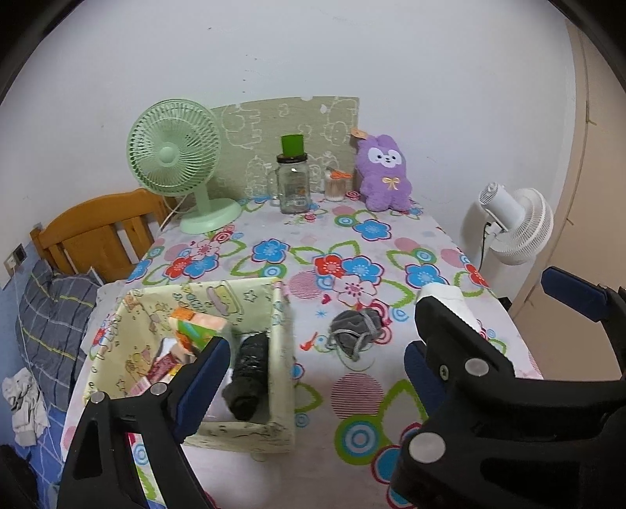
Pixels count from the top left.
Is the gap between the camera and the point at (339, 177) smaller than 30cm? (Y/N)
N
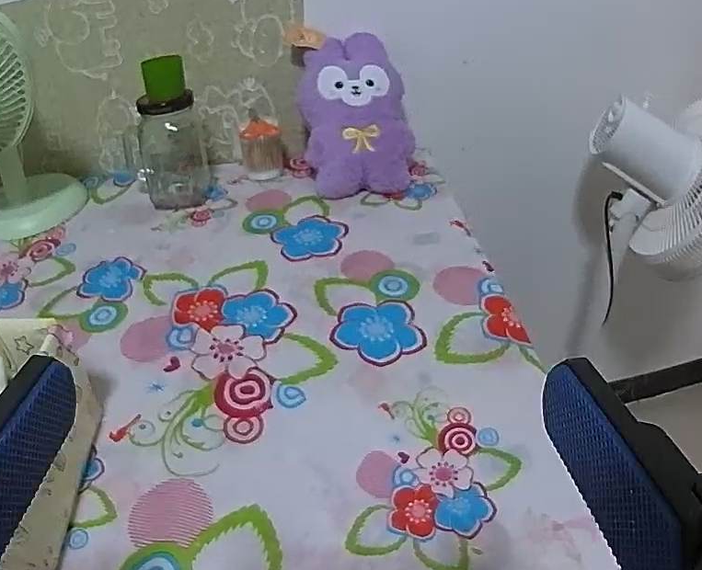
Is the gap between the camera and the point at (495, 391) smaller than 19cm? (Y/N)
N
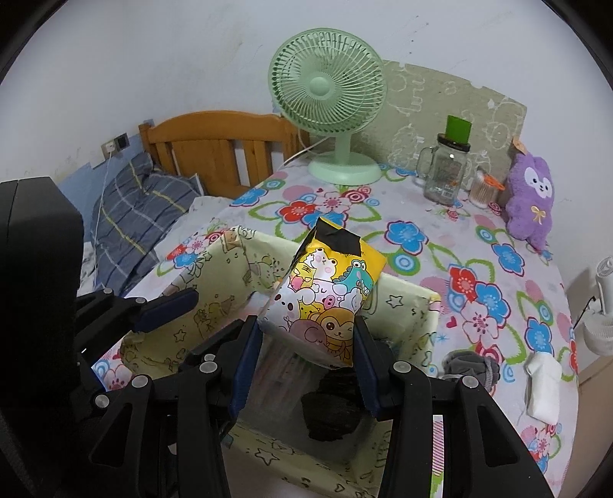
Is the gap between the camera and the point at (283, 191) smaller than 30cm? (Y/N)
N
